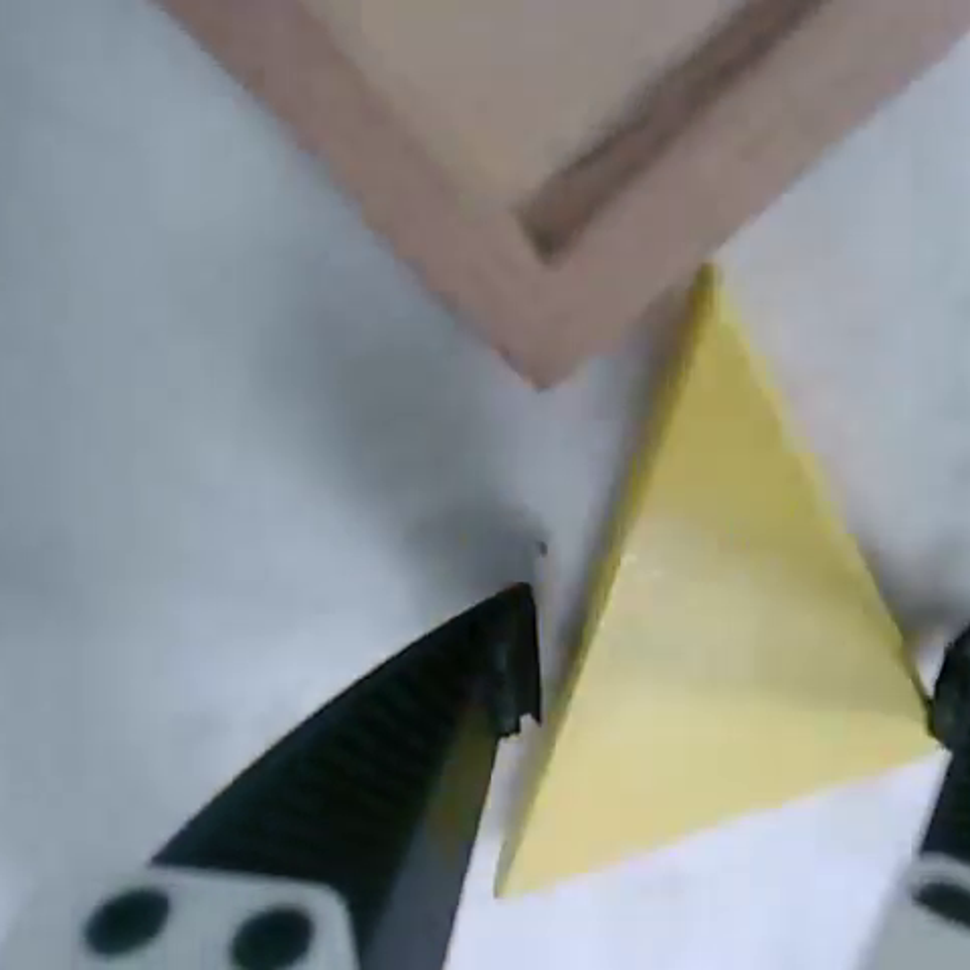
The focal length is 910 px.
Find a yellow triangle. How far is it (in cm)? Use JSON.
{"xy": [742, 682], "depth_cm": 11.8}
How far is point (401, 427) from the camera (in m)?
0.108
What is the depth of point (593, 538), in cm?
11.4
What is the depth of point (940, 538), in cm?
11.1
